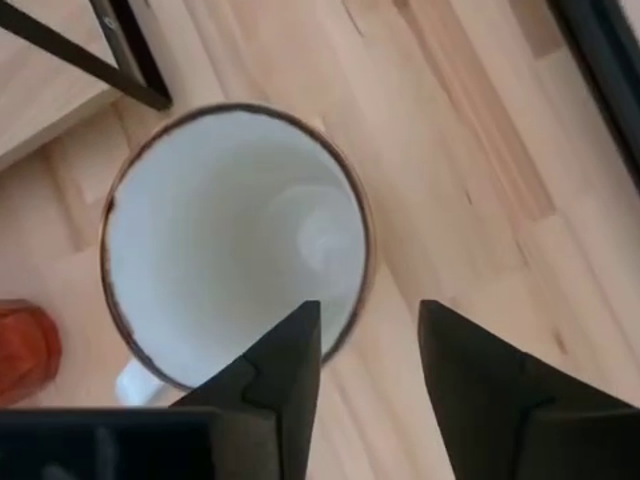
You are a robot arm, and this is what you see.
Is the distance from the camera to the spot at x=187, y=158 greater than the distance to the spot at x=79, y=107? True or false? False.
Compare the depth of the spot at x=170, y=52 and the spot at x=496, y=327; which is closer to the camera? The spot at x=496, y=327.
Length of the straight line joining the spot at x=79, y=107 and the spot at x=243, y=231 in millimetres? Approximately 123 mm.
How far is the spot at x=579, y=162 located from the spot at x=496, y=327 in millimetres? Approximately 96 mm.
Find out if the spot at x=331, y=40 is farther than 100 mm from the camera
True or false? True.
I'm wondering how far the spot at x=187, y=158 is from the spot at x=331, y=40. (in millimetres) Approximately 137 mm.
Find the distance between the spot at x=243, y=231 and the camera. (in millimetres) Approximately 217 mm.
